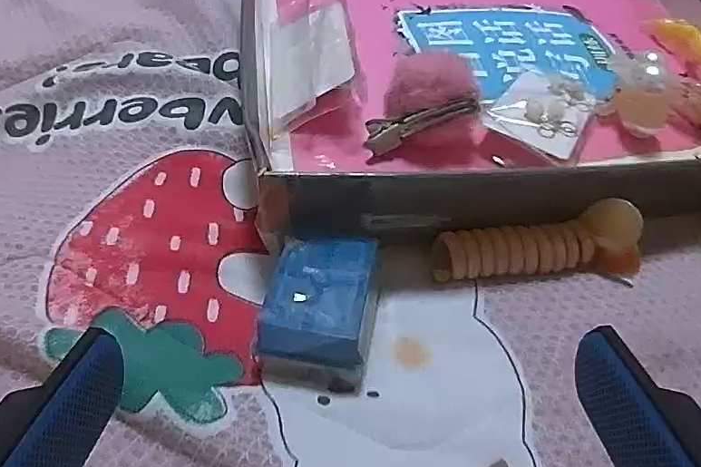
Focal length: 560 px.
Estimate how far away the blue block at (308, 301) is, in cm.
15.8
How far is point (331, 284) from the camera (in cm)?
16.0
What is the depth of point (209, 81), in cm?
24.7
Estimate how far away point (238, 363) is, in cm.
16.1
